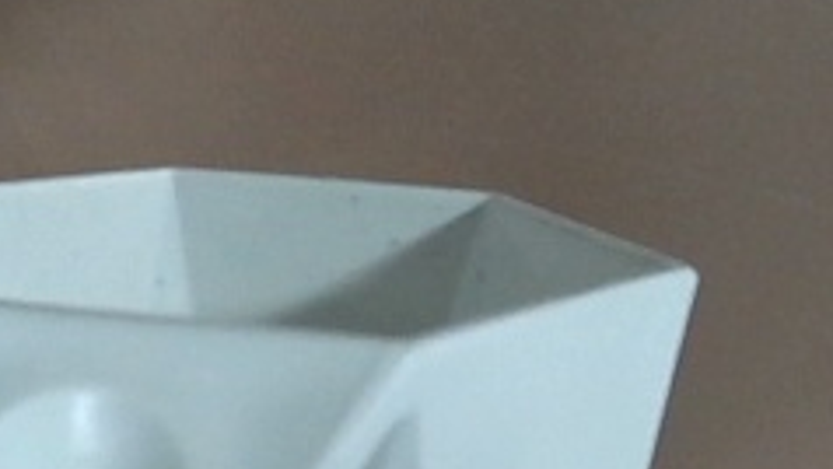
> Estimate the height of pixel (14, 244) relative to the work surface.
about 21.3 cm
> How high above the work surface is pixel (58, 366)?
about 26.9 cm
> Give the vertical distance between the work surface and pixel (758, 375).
about 0.0 cm
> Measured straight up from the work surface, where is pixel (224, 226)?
about 19.6 cm
